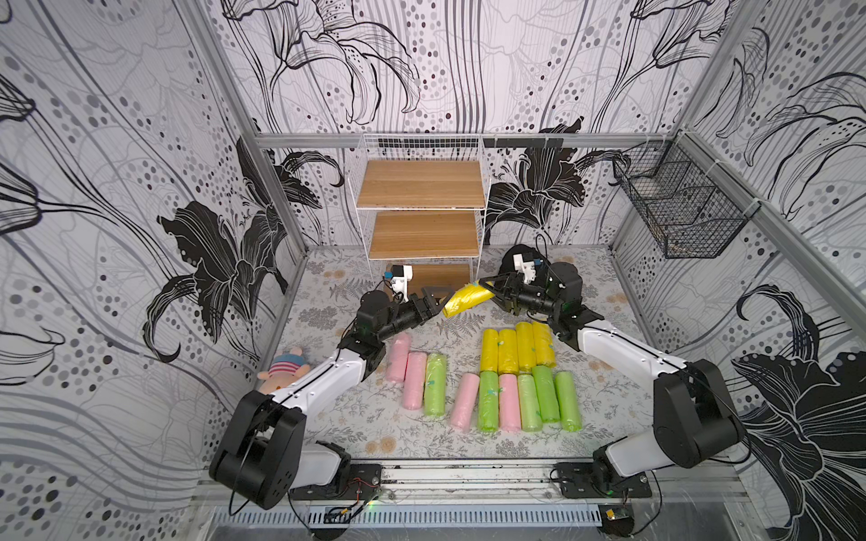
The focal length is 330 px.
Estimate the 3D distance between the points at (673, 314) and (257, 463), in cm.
108.1
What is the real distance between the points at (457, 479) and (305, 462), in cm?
38.2
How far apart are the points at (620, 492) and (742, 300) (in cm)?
50.9
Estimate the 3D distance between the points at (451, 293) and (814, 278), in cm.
65.2
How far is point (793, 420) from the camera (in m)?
0.633
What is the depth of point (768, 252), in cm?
69.2
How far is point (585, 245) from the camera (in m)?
1.282
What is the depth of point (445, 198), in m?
0.765
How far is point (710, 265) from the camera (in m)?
0.844
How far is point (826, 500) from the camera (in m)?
0.583
